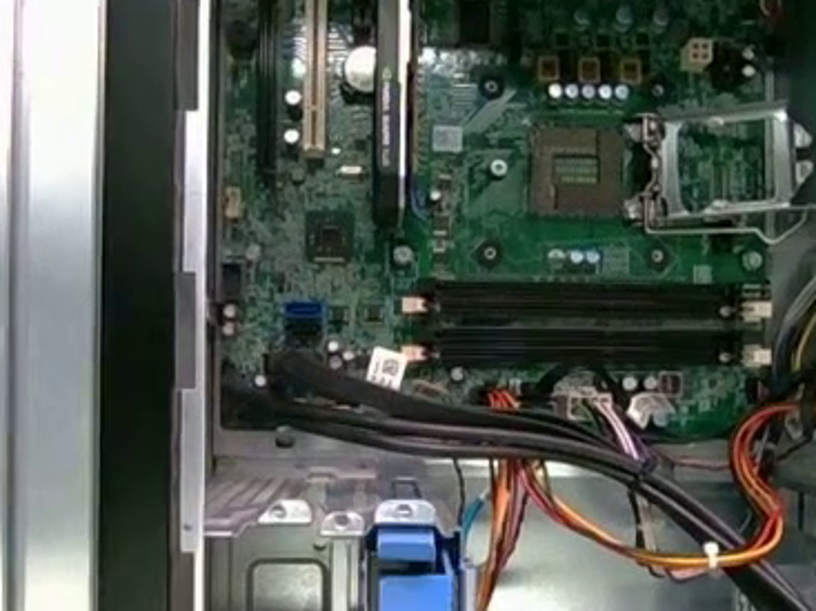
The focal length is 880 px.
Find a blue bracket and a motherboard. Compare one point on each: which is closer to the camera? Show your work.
Blue bracket: at (414, 563), depth ≈ 25.4 cm
Motherboard: at (454, 74), depth ≈ 39.2 cm
Depths: 25.4 < 39.2
Answer: blue bracket
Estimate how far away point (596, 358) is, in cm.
38.6
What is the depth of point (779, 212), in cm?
38.6
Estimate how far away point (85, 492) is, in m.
0.402
